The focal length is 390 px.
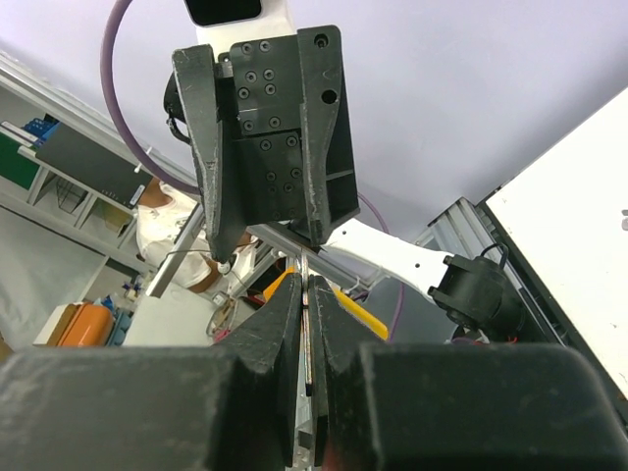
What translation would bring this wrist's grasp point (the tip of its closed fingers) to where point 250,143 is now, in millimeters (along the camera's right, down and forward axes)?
(-31, -69, 65)

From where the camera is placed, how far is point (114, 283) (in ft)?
9.671

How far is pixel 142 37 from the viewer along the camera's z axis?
1.861ft

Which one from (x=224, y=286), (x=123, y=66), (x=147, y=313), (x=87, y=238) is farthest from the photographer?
(x=87, y=238)

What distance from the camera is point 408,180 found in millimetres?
748

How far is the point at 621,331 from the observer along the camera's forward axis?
44.5 centimetres

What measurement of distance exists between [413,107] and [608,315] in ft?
1.358

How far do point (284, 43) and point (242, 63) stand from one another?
24 mm

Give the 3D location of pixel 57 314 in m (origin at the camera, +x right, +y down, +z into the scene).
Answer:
(-1.515, 0.478, 2.276)

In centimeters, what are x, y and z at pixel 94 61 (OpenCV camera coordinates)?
(-33.3, -26.5, 58.6)

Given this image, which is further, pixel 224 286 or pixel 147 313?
pixel 147 313

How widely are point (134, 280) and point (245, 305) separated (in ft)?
3.199

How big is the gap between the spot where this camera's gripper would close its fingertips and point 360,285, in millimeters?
744

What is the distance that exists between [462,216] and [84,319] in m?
2.240

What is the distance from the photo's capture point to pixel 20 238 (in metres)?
2.704

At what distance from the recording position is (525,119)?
68.0cm

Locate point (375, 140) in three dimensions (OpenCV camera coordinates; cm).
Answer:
(11.4, -16.7, 69.2)

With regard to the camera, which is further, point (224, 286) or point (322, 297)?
point (224, 286)

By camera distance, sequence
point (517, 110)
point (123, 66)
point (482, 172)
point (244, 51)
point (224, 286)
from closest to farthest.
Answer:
point (244, 51)
point (123, 66)
point (517, 110)
point (482, 172)
point (224, 286)

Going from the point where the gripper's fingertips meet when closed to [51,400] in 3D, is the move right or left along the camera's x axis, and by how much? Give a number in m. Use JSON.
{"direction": "left", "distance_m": 0.018}

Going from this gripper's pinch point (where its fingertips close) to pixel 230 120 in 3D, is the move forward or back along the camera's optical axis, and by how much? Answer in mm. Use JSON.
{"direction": "forward", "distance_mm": 57}

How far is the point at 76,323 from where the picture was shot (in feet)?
7.173

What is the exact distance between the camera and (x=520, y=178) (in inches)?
26.91

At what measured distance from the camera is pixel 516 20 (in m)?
0.584

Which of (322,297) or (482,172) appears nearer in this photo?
(322,297)

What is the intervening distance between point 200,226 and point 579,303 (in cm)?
77.1

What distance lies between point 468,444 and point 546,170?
2.419 feet
